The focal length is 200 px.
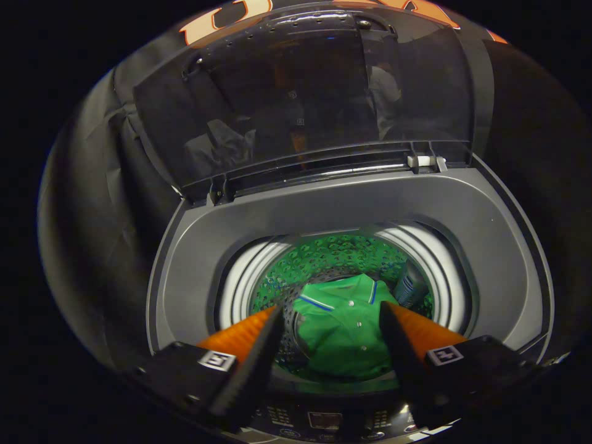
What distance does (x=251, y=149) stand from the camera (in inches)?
8.86

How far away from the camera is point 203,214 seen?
0.238 meters

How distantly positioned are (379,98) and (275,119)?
111mm

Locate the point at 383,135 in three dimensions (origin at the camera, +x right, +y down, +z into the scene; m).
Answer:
(0.092, -0.112, 0.189)

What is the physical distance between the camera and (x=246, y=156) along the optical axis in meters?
0.233

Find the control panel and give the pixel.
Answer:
[324,423]

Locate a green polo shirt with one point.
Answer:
(343,323)

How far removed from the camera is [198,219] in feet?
0.776

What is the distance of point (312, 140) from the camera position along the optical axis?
0.209 m

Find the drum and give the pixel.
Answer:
(330, 256)

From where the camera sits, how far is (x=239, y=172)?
0.820 ft

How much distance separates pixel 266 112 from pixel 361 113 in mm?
100

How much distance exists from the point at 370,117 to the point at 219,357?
25.0cm

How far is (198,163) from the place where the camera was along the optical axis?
24.4 cm

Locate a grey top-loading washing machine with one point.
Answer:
[324, 206]

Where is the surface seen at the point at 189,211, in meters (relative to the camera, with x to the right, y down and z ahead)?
(-0.154, -0.018, 0.262)

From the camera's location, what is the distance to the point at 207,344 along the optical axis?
8.2 centimetres
